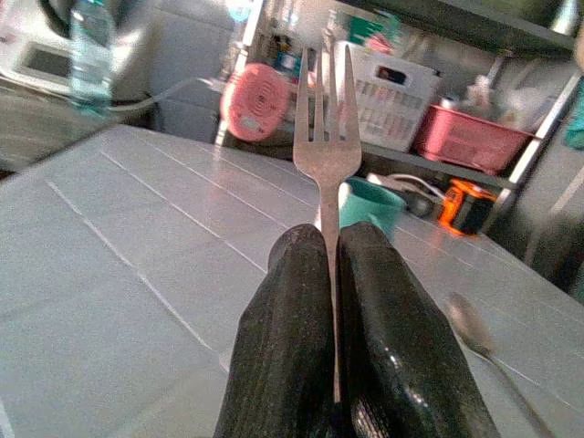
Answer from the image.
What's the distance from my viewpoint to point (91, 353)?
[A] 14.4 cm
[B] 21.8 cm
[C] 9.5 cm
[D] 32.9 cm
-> B
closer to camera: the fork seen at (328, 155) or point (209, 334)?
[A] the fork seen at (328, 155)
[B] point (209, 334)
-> A
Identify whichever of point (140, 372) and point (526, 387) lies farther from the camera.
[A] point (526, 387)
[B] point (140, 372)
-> A
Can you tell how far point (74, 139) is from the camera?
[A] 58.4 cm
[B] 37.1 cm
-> A
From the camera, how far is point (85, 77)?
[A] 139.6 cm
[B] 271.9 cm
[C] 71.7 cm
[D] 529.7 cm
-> C
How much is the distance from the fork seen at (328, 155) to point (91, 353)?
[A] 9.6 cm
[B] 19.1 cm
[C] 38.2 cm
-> B
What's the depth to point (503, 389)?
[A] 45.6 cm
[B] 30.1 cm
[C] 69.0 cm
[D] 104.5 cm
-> B
